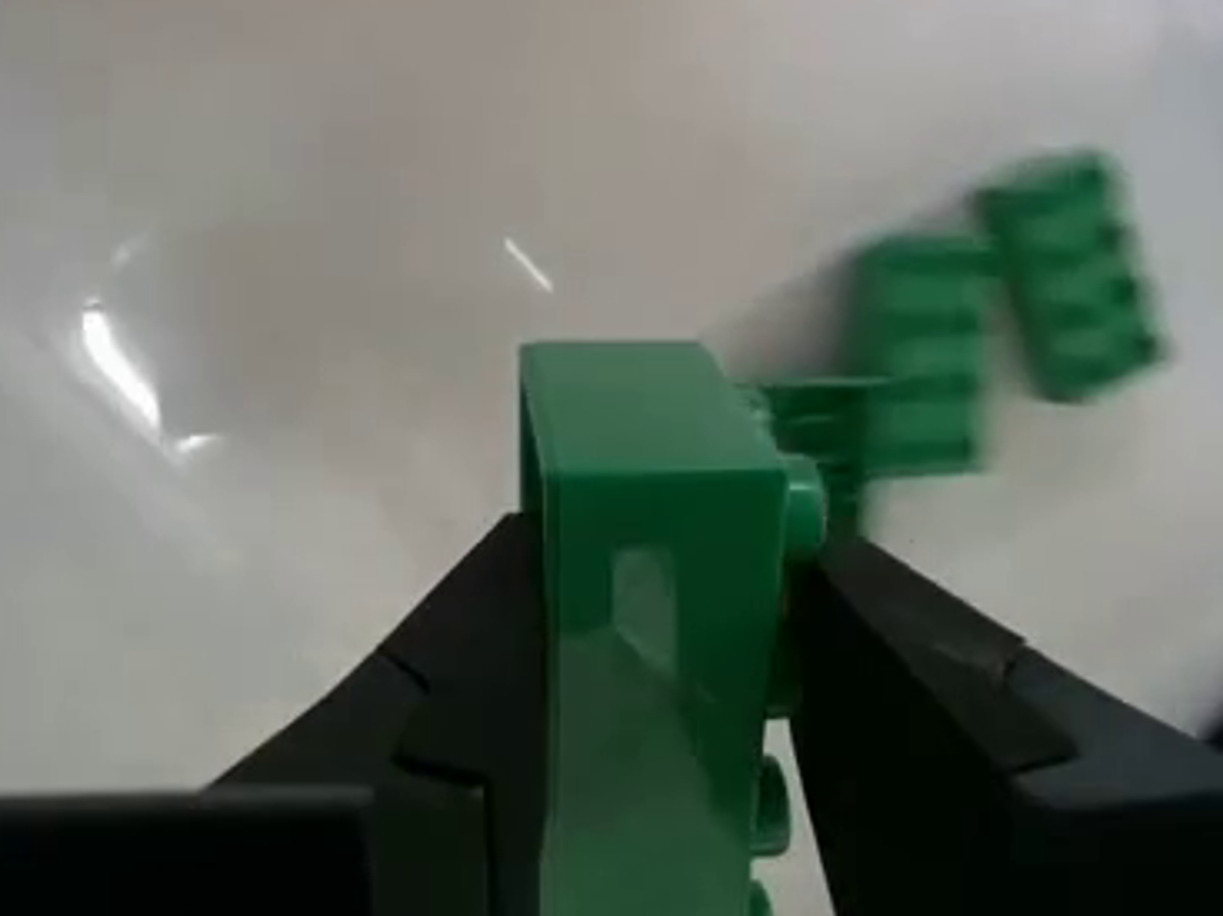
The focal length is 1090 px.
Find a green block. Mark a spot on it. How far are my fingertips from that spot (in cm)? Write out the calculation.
Where the fingertips would meet: pixel (688, 570), depth: about 10.9 cm
Green block: pixel (1051, 208), depth: about 27.7 cm
Forward = object depth - fingertip depth = 27.7 - 10.9 = 16.8 cm
Right of the fingertips: about 11.0 cm
Down from the fingertips: about -6.4 cm
Distance = sqrt(forward^2 + right^2 + down^2) = sqrt(16.8^2 + 11.0^2 + (-6.4)^2) = 21.1 cm
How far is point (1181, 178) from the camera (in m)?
0.318
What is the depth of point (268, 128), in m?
0.266
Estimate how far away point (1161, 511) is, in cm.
32.4
